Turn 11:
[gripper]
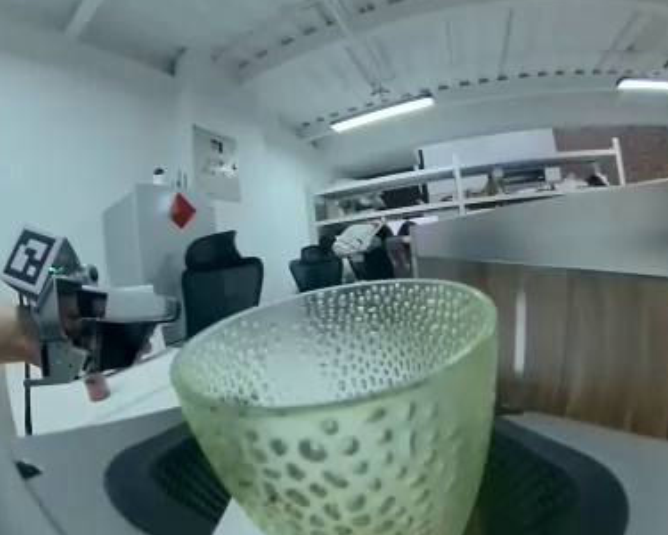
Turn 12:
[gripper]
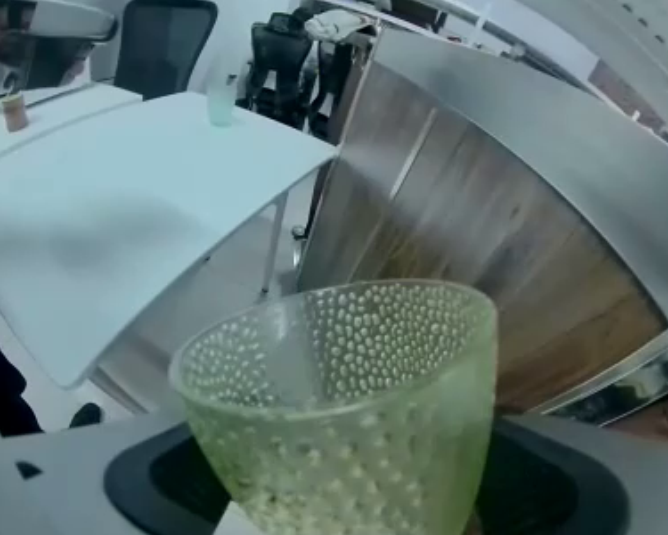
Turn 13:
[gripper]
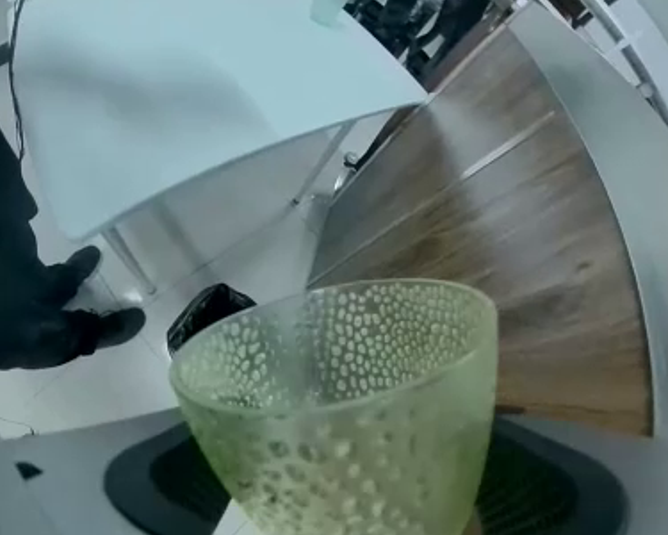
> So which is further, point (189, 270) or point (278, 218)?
point (278, 218)
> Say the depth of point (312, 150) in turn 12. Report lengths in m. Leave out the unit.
0.70
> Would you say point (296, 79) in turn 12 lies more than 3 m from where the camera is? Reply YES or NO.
NO.
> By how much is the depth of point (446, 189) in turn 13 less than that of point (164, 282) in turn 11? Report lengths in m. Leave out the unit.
0.91
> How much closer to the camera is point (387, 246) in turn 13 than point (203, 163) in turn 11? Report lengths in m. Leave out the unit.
1.47
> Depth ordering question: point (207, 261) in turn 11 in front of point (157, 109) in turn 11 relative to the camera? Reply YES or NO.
YES.
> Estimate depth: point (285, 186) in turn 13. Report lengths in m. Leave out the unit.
1.25
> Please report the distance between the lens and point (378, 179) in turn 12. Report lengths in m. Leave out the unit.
0.48
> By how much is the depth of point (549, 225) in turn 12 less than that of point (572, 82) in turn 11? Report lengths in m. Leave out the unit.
1.92
